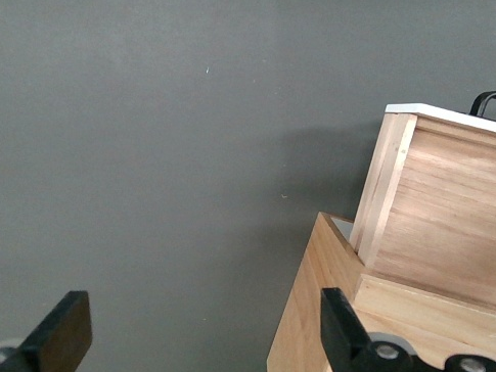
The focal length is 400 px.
- from the fingertips, is the black bar handle at pixel x=485, y=97 under 60 centimeters away
- yes
